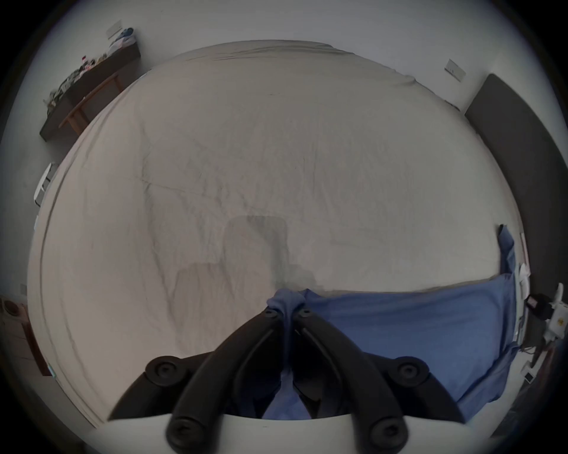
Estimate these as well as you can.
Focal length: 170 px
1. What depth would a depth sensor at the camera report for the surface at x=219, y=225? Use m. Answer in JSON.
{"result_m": 0.143}
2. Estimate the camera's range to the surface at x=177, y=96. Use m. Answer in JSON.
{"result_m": 0.229}
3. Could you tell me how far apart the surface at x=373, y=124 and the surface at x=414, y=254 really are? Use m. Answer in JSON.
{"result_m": 0.237}
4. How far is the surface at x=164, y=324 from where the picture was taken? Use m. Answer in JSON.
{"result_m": 0.105}
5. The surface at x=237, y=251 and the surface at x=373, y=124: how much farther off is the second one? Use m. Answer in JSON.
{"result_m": 0.105}
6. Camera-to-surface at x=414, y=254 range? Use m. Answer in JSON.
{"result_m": 0.155}
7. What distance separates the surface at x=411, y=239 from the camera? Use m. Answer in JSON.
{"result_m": 0.162}
